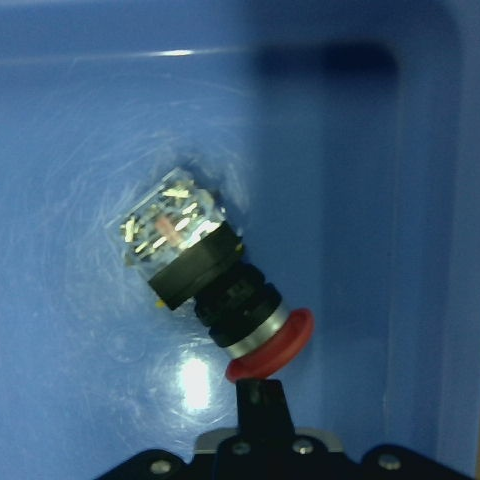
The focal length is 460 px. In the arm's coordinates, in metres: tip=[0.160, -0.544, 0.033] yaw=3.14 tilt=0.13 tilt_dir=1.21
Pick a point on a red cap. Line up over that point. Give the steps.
Red cap: at (278, 345)
Going straight down, the gripper lands at: (254, 355)
Error right in the picture ≈ 0.008 m
Error up in the picture ≈ 0.018 m
Picture right, in the arm's axes = (cos(yaw), sin(yaw)) = (cos(3.14), sin(3.14)) = (-1.000, 0.002)
Picture up, in the arm's axes = (-sin(yaw), cos(yaw)) = (-0.002, -1.000)
Move = error right * picture right + error up * picture up = 0.008 * (-1.000, 0.002) + 0.018 * (-0.002, -1.000) = (-0.008, -0.018) m
Goal = tip + move = (0.160, -0.544) + (-0.008, -0.018) = (0.152, -0.562) m
Distance to move = sqrt((-0.008)^2 + (-0.018)^2) = 0.01970 m
Lined up already (within 0.02 m)? 0.01970 < 0.02, so yes
